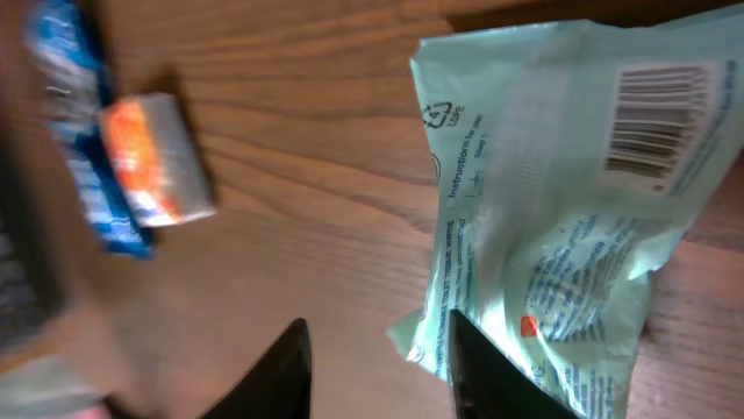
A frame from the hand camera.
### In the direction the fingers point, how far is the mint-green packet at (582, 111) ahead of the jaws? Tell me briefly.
Approximately 0.9 inches.

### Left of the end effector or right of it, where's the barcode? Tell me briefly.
right

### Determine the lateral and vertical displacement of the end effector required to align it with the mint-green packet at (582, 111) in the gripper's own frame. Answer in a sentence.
It's 2.1 inches right and 2.1 inches up in the gripper's frame.

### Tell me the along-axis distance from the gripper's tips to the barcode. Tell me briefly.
Roughly 0.7 inches.

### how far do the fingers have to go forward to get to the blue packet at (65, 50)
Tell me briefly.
Approx. 7.0 inches.

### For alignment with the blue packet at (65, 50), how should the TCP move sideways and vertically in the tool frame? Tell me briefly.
I'd say 7.4 inches left and 2.5 inches up.

